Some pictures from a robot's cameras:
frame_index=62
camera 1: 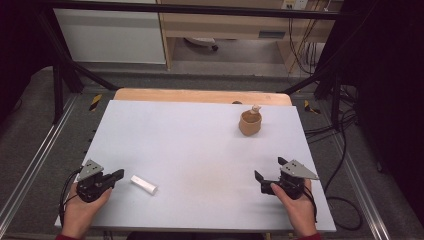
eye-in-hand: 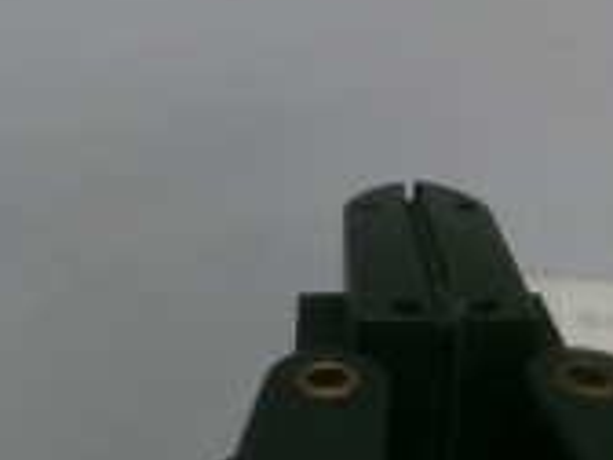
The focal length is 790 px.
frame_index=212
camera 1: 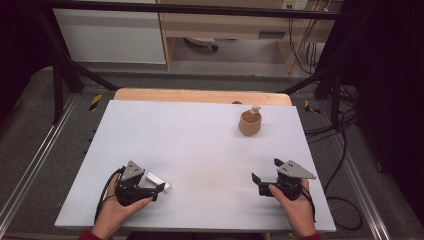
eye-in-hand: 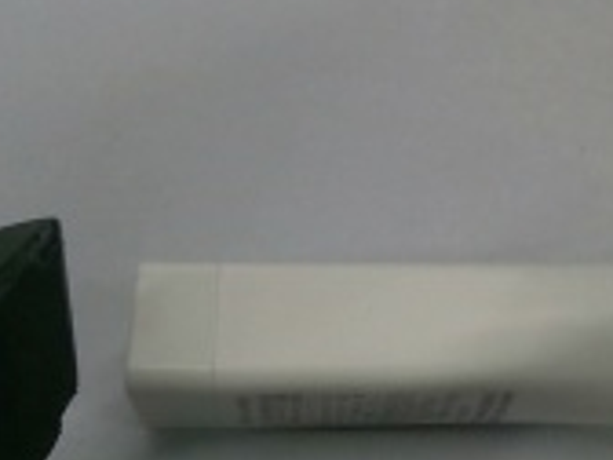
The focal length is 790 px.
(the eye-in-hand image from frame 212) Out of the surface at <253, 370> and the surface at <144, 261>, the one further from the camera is the surface at <144, 261>.
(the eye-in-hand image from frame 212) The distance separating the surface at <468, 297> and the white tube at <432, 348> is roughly 1 cm.
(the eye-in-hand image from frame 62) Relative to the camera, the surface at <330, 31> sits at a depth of 21 cm.
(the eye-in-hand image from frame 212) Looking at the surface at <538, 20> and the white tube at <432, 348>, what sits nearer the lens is the white tube at <432, 348>.
